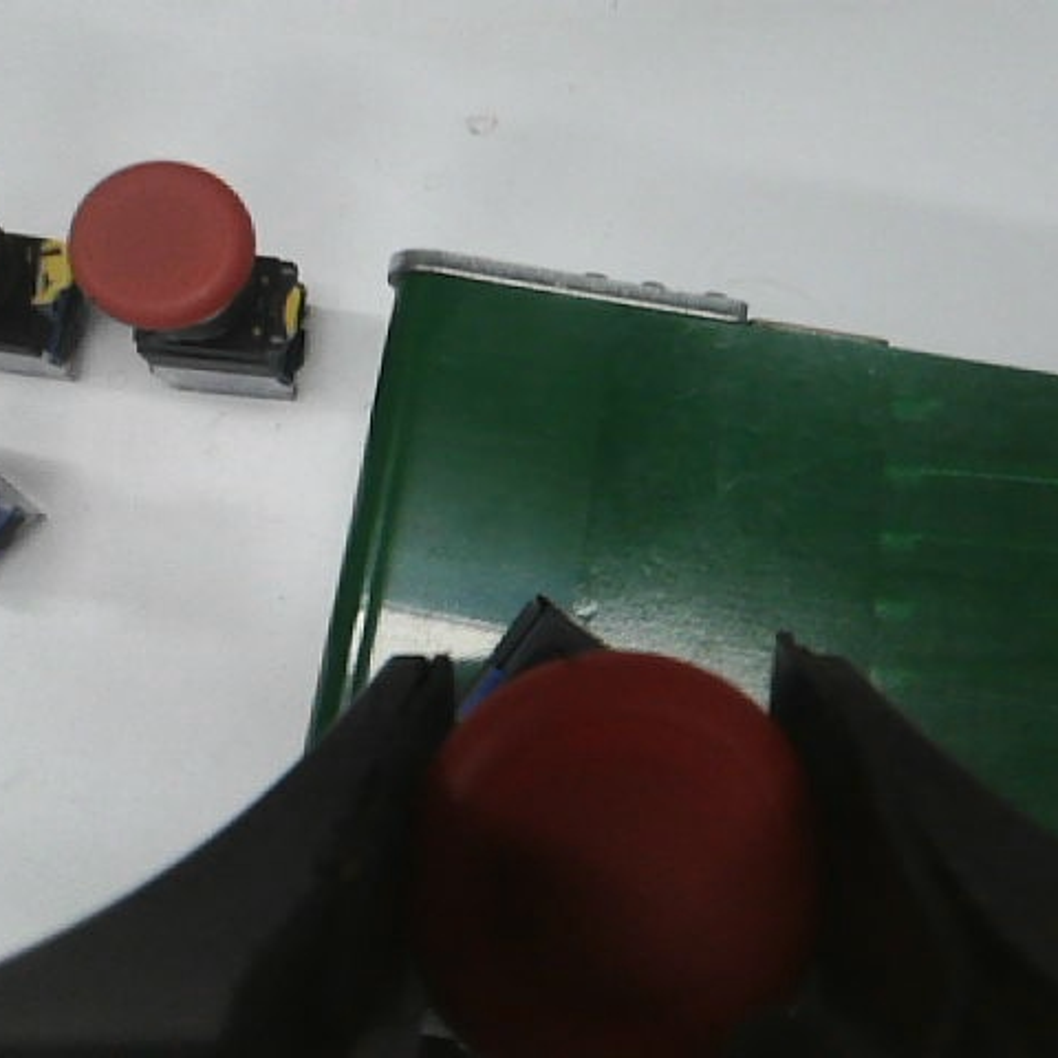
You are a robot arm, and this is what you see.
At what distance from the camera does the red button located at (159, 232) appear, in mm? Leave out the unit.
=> 232
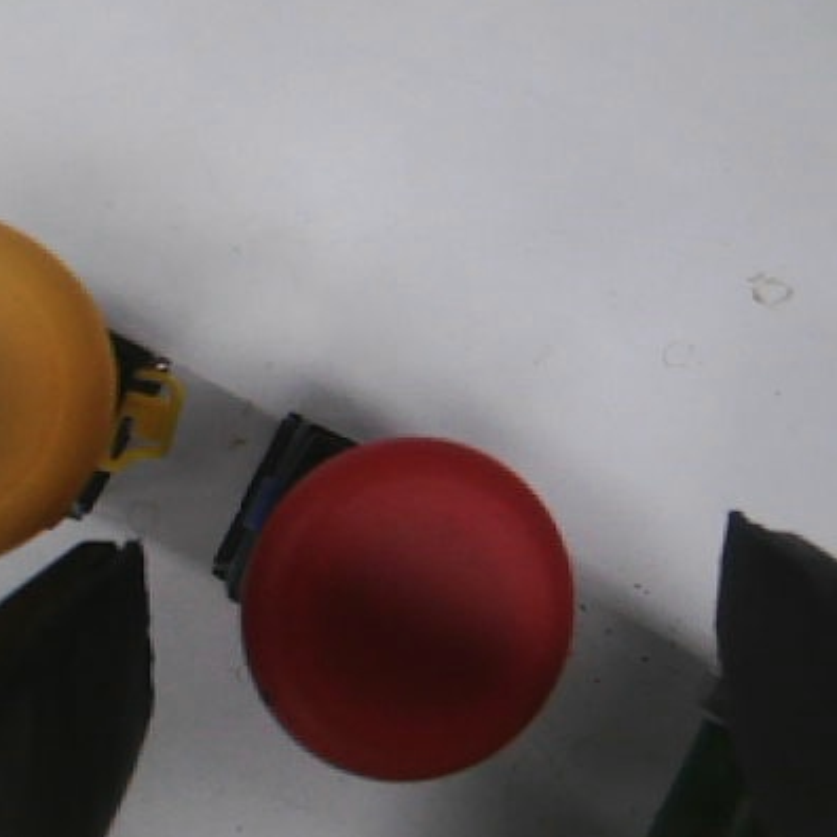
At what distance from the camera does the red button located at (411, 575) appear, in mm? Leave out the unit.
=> 118
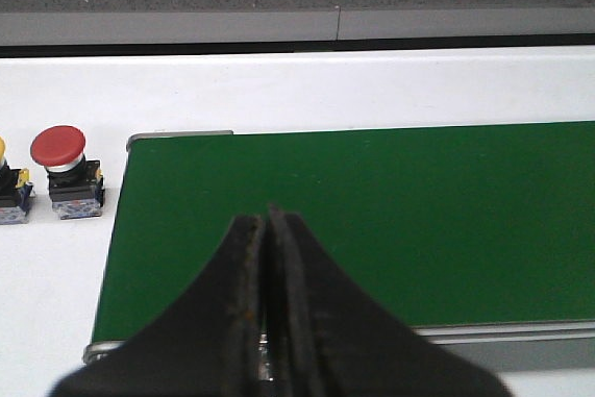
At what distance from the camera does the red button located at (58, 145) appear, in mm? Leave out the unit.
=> 372
